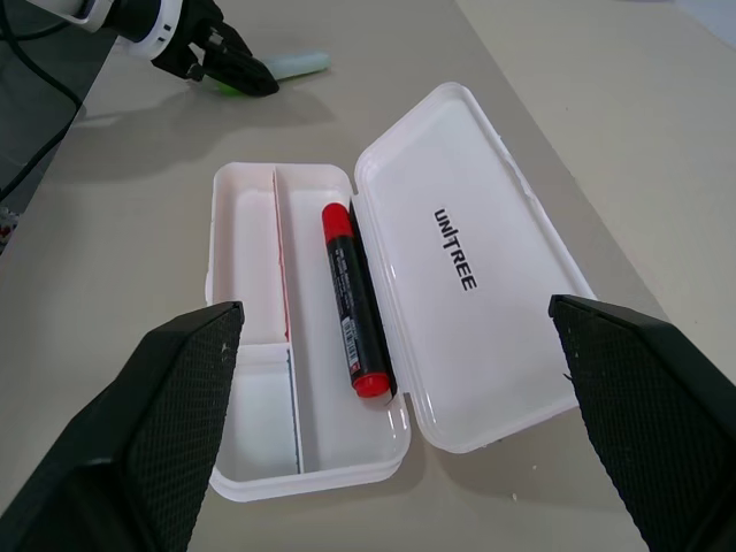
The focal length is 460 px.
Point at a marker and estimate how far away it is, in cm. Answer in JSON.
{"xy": [369, 376], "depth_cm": 21.1}
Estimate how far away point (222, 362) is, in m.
0.090
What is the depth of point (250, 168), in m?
0.291
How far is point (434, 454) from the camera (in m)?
0.210
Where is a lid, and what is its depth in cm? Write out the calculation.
Position in the image: (468, 259)
Edge pixels: (379, 304), (551, 226)
Apparent size = sqrt((551 - 379)^2 + (304 - 226)^2) = 189 px
Physical size ≈ 9.3 cm
Distance = focal length * physical size / apparent size = 460 * 9.3 / 189 = 22.6 cm
